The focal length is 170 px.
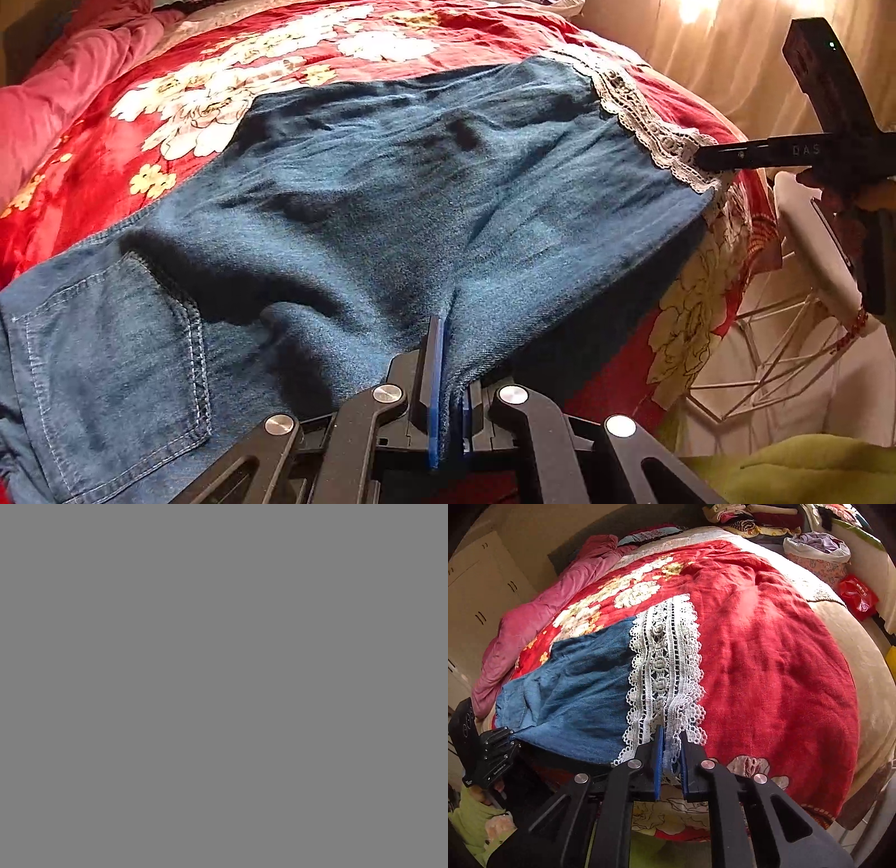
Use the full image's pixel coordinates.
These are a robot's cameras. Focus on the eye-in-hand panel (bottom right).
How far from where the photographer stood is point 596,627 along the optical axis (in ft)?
1.01

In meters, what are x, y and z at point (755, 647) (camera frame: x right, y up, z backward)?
(0.087, 0.042, -0.158)

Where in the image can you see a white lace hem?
(667, 660)

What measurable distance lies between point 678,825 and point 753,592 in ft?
1.03

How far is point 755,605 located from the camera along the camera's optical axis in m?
0.18

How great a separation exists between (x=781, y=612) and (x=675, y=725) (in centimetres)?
19.2

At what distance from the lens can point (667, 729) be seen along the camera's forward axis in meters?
0.13

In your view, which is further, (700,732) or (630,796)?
(700,732)

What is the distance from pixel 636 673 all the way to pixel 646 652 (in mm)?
24

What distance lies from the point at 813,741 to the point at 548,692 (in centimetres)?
35.1

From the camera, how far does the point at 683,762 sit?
8.2 cm

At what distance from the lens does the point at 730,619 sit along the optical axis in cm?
18.1

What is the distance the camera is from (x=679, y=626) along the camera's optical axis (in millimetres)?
164

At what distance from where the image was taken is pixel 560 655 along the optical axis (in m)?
0.28

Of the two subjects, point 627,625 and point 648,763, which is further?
point 627,625

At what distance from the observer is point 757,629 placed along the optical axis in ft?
0.55

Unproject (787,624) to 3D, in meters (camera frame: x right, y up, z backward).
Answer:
(0.141, 0.077, -0.161)

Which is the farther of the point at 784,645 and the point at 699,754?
the point at 784,645
